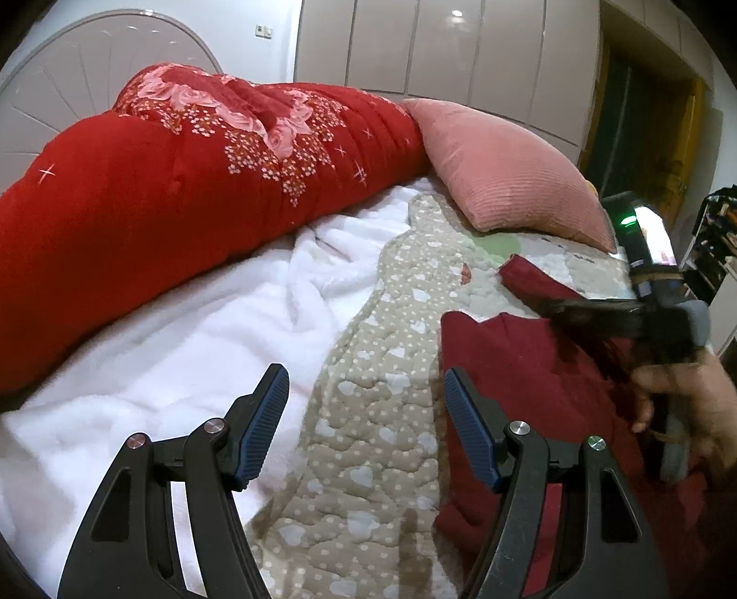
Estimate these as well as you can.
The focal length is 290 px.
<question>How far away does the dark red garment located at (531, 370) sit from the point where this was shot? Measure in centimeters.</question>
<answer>Roughly 17.3 centimeters.</answer>
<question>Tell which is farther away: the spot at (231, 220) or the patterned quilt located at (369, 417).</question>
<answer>The spot at (231, 220) is the more distant one.</answer>
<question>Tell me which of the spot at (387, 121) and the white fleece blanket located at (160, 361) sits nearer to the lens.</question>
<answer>The white fleece blanket located at (160, 361) is closer to the camera.</answer>
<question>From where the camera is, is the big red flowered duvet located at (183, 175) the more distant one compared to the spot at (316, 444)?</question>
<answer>yes</answer>
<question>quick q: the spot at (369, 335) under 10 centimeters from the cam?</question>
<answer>no</answer>
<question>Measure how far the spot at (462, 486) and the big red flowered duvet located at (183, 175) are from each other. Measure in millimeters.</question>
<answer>Best guess: 271 millimeters.</answer>
